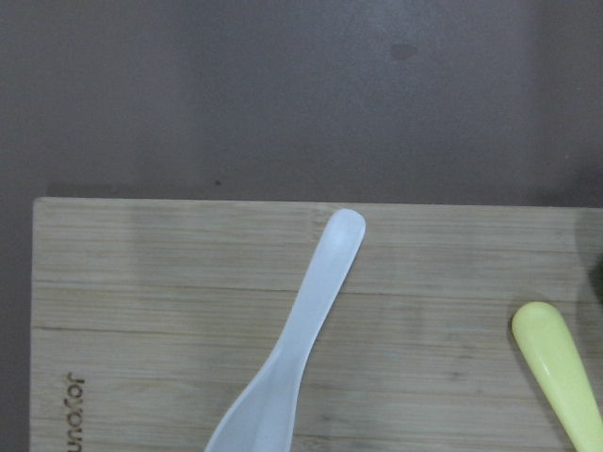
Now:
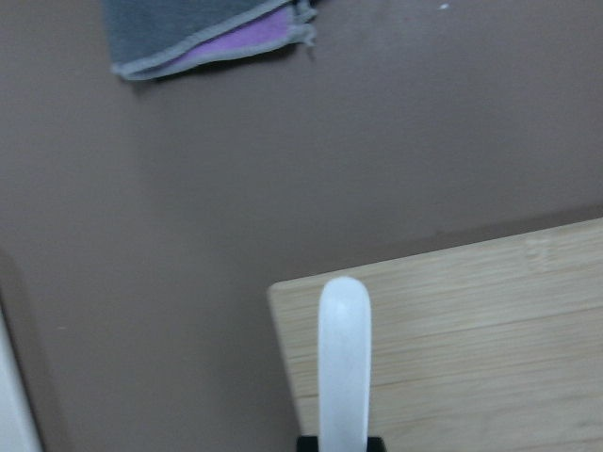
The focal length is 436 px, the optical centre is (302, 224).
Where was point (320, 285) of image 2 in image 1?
[90, 206]
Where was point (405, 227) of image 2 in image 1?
[207, 169]
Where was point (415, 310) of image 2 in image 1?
[185, 255]
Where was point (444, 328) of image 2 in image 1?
[210, 282]
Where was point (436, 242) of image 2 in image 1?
[235, 193]
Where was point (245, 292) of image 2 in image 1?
[19, 201]
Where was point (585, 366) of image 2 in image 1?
[344, 355]
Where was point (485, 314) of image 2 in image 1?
[256, 275]
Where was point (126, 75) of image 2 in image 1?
out of view
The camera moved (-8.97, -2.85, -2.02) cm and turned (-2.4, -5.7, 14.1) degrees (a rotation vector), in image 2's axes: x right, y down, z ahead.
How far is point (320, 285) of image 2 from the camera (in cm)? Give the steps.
In image 1: (90, 206)
Lens distortion: small
With the camera's turn undone = (90, 206) rotated by (2.4, 5.7, -14.1) degrees = (141, 234)
Shift in x = 141 − 320 = -179 px
Pixels from centre = 141 − 302 = -161 px
Depth = (focal length × move right − pixels from centre × move ahead) ÷ shift = (436 × (-8.97) − (-161) × (-2.02)) ÷ (-179) = (-3910.92 − 325.22) ÷ (-179) = -4236.14 ÷ (-179) = 23.7 cm
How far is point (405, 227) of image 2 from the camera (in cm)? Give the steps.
In image 1: (207, 169)
Lens distortion: small
With the camera's turn undone = (207, 169) rotated by (2.4, 5.7, -14.1) degrees = (238, 171)
Shift in x = 238 − 405 = -167 px
Pixels from centre = 238 − 302 = -64 px
Depth = (focal length × move right − pixels from centre × move ahead) ÷ shift = (436 × (-8.97) − (-64) × (-2.02)) ÷ (-167) = (-3910.92 − 129.28) ÷ (-167) = -4040.2 ÷ (-167) = 24.2 cm
